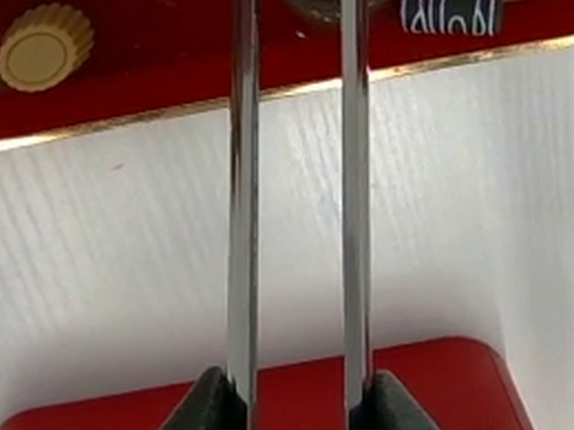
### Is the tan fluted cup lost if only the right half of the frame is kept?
yes

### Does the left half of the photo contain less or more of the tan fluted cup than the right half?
more

